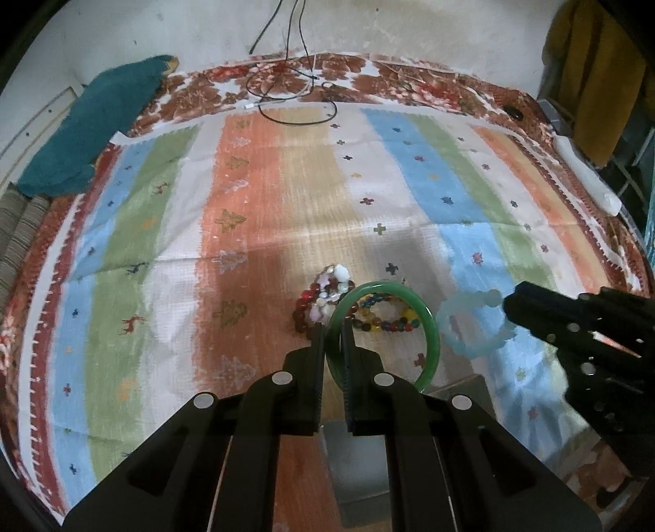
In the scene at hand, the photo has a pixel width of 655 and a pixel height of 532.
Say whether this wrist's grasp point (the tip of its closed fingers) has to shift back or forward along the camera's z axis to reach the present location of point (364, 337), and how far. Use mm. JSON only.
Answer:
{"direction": "forward", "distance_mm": 123}

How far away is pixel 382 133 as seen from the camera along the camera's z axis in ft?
1.544

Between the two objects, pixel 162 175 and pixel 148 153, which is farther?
pixel 148 153

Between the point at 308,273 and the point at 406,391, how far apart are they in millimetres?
226

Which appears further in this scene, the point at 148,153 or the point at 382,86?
the point at 382,86

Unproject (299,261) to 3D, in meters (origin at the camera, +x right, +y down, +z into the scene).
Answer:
(-0.038, -0.010, 0.296)

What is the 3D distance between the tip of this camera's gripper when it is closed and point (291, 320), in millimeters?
134

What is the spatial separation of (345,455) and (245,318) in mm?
168

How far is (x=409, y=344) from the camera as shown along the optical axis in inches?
10.00

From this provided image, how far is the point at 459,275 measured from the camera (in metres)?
0.299

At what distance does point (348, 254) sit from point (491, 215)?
10.93 inches

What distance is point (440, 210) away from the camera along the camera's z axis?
1.182 ft

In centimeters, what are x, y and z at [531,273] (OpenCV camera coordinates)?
(32.5, 0.5, 31.7)

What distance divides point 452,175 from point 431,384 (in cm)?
37.7

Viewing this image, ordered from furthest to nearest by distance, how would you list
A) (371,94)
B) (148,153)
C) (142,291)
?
(371,94) → (148,153) → (142,291)

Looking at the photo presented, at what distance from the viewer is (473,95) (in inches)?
25.92

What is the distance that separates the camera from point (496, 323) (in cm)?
26.5

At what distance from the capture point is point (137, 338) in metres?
0.221

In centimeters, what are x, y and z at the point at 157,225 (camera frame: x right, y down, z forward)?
(-26.0, -6.7, 30.6)

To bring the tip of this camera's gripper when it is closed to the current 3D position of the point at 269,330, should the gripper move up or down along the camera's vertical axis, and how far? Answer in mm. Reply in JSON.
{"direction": "down", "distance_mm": 27}

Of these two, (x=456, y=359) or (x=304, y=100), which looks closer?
(x=456, y=359)

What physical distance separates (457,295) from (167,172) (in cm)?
51.5

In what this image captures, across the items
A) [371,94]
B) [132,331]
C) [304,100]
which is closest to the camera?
[132,331]

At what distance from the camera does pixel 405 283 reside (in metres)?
0.289

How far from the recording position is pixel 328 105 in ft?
1.714

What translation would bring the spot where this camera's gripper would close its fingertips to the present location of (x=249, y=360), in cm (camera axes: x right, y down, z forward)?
(-8.0, 5.4, 9.5)

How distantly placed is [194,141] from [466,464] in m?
0.588
